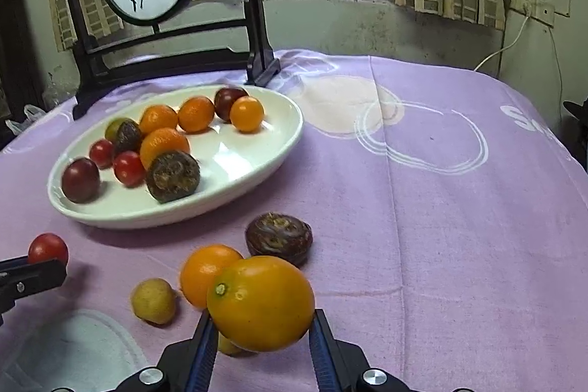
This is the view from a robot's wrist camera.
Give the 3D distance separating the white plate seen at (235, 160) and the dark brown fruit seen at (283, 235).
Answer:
A string stretched from the white plate seen at (235, 160) to the dark brown fruit seen at (283, 235) would measure 11.8 centimetres.
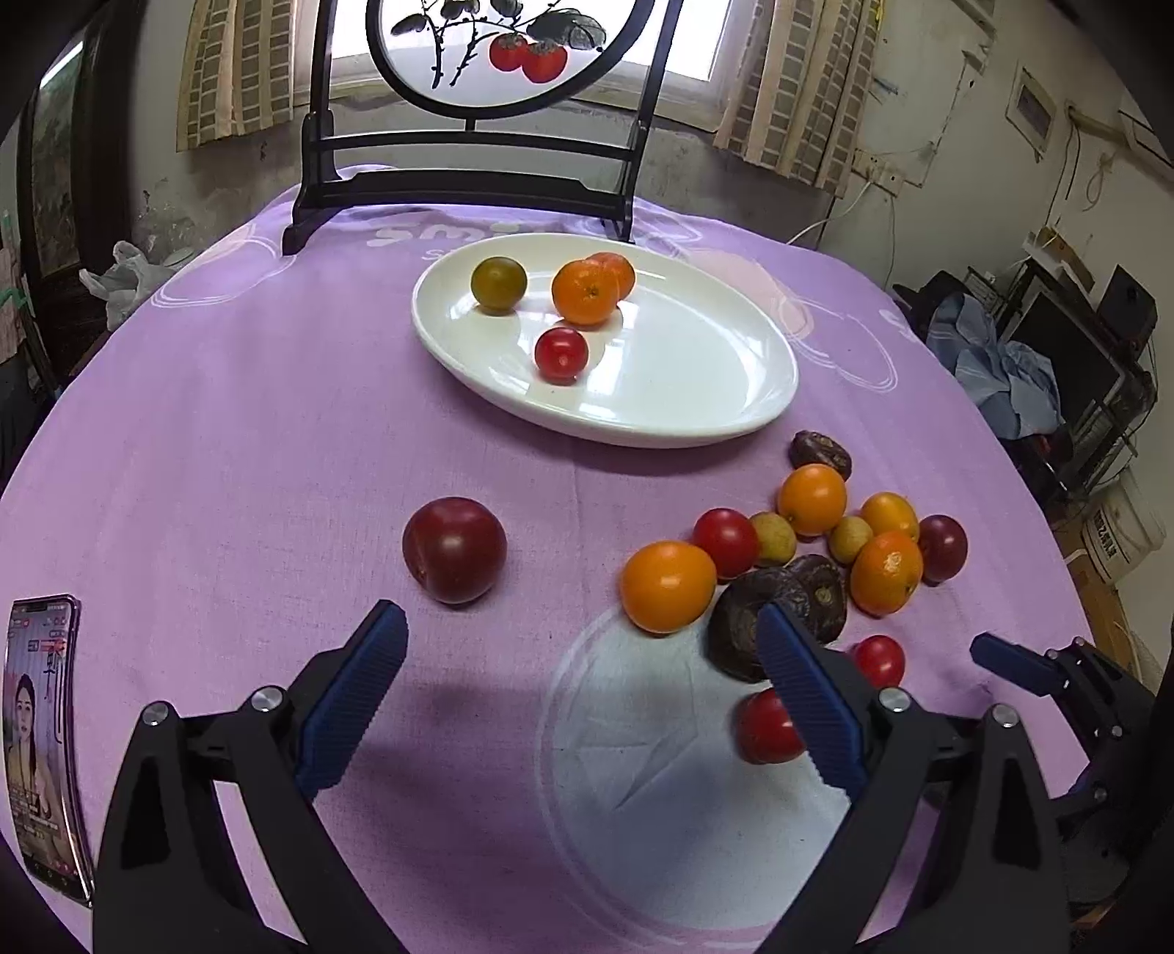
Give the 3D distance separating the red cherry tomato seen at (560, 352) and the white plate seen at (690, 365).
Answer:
A string stretched from the red cherry tomato seen at (560, 352) to the white plate seen at (690, 365) would measure 10.4 centimetres.
